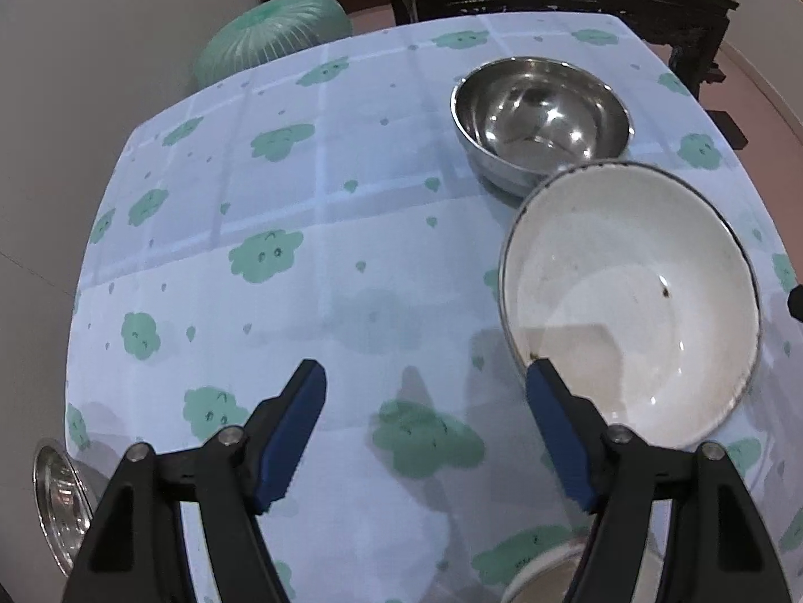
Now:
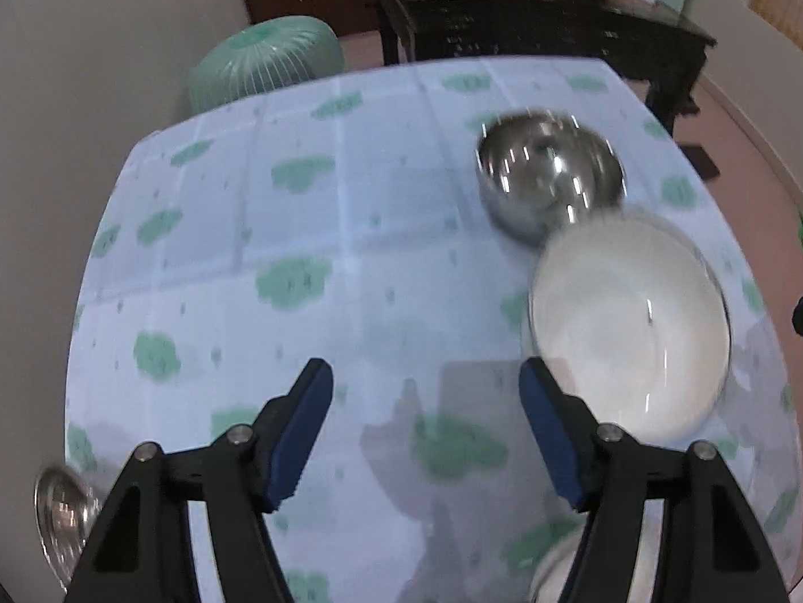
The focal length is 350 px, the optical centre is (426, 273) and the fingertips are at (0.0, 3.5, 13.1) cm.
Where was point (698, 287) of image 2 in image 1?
[722, 256]
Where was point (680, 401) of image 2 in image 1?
[699, 390]
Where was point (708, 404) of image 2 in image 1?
[732, 394]
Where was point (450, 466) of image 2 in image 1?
[425, 458]
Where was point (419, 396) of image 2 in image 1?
[389, 377]
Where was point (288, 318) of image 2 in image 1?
[259, 291]
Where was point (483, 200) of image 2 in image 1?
[468, 157]
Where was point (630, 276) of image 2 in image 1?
[639, 241]
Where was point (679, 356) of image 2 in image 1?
[699, 337]
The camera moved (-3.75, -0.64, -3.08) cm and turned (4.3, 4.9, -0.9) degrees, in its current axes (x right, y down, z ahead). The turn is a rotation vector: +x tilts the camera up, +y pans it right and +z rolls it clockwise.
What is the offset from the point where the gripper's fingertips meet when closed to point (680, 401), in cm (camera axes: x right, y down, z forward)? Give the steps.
In image 1: (699, 390)
Lens distortion: too large to triangulate
Depth ≈ 18.8 cm
Right of the camera ≈ 18.2 cm
Down from the camera ≈ 9.1 cm
From the fingertips = (right, down, depth) - fingertips = (18.2, 9.1, 18.8) - (0.0, 3.5, 13.1) = (18.2, 5.6, 5.7) cm
Between the fingers? no
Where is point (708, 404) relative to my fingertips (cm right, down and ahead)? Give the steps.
In image 1: (732, 394)
Lens distortion: too large to triangulate
Depth ≈ 15.6 cm
Right of the camera ≈ 17.9 cm
Down from the camera ≈ 8.3 cm
From the fingertips = (right, down, depth) - fingertips = (17.9, 8.3, 15.6) - (0.0, 3.5, 13.1) = (17.9, 4.8, 2.5) cm
Between the fingers? no
